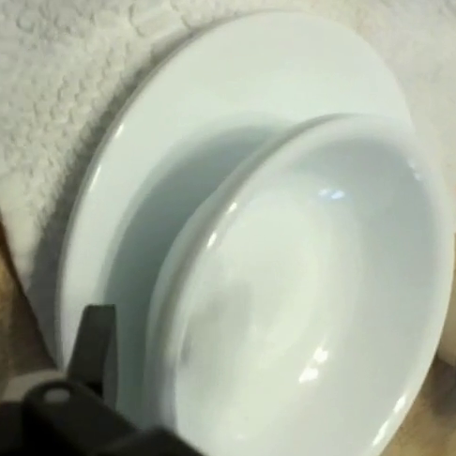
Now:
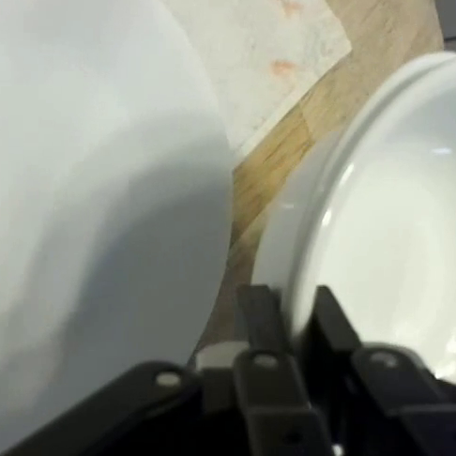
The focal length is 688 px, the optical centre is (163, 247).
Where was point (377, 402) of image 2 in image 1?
on the gripper
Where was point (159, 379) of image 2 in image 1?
on the gripper
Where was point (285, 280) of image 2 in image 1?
moved
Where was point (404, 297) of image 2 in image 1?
out of view
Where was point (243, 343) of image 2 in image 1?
on the gripper
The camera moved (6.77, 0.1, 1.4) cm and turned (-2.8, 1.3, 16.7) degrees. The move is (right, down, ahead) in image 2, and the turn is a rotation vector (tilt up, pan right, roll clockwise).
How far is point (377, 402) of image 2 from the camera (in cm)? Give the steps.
In image 1: it moves with the camera, so can't triangulate
Depth by eye ≈ 11.3 cm
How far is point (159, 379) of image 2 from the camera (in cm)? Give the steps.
In image 1: it moves with the camera, so can't triangulate
Depth by eye ≈ 11.9 cm
